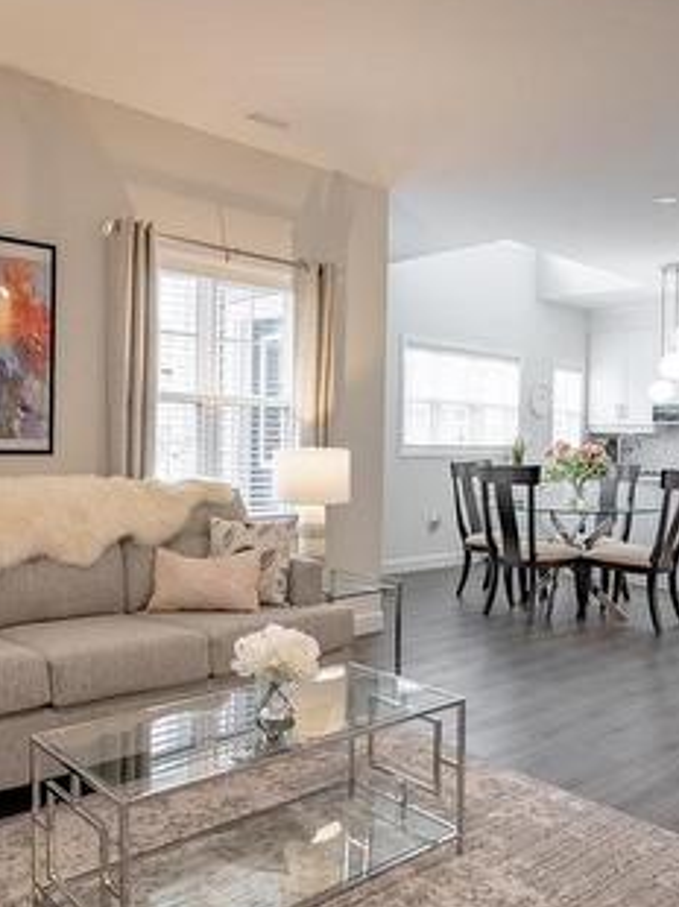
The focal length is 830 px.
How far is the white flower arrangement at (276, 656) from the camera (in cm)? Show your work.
Opposite edges: (232, 651), (321, 654)
Real size ≈ 24.3 cm
Size in pixels = √((321 - 232)² + (654 - 651)²) = 89 px
Distance = focal length × real size / size in pixels = 830 × 24.3 / 89 = 226.6 cm
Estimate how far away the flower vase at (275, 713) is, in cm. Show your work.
Opposite edges: (276, 680), (275, 745)
Real size ≈ 18.0 cm
Size in pixels = √((276 - 275)² + (745 - 680)²) = 65 px
Distance = focal length × real size / size in pixels = 830 × 18.0 / 65 = 229.8 cm
